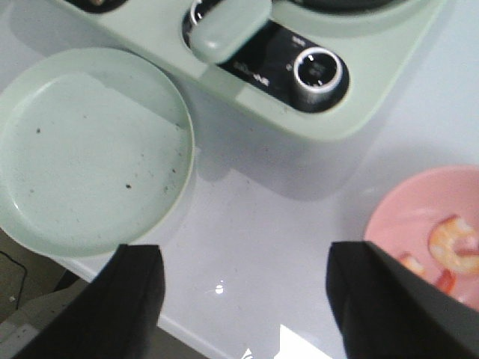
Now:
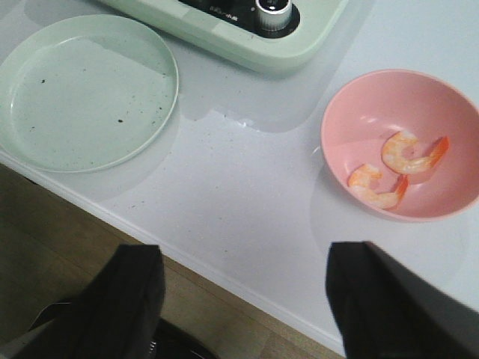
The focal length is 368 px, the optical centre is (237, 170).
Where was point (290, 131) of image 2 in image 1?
[323, 203]
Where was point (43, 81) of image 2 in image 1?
[39, 130]
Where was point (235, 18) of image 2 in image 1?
[265, 81]
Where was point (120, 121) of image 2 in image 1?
[128, 186]
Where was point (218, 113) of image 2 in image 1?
[239, 177]
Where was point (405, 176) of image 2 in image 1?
[453, 272]
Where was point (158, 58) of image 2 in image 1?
[170, 104]
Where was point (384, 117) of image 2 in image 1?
[436, 203]
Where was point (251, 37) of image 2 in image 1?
[285, 109]
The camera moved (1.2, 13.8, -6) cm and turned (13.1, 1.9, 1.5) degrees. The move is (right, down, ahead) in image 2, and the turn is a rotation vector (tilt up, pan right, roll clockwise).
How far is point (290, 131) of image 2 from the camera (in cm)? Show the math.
Same point in image 1: (323, 203)
Lens distortion: small
With the camera's turn undone = (323, 203) rotated by (-13.1, -1.9, -1.5) degrees = (316, 288)
Disparity in y = 288 - 131 = 157 px
Pixels from centre = 288 - 170 = 118 px
Depth = (focal length * move down - pixels from centre * move ahead) / disparity = (368 * 13.8 - 118 * (-6)) / 157 = (5078.4 - (-708)) / 157 = 5786.4 / 157 = 36.9 cm
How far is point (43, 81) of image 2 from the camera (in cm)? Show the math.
Same point in image 1: (39, 130)
Lens distortion: small
With the camera's turn undone = (39, 130) rotated by (-13.1, -1.9, -1.5) degrees = (22, 220)
Disparity in y = 220 - 81 = 139 px
Pixels from centre = 220 - 170 = 50 px
Depth = (focal length * move down - pixels from centre * move ahead) / disparity = (368 * 13.8 - 50 * (-6)) / 139 = (5078.4 - (-300)) / 139 = 5378.4 / 139 = 38.7 cm
